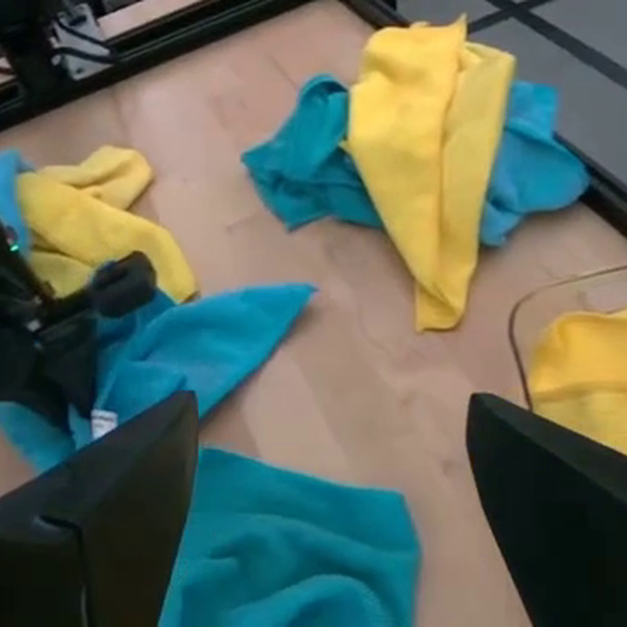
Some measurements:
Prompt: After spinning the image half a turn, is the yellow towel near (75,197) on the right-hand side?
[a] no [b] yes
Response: b

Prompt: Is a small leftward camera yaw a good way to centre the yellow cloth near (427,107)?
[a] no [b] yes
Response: a

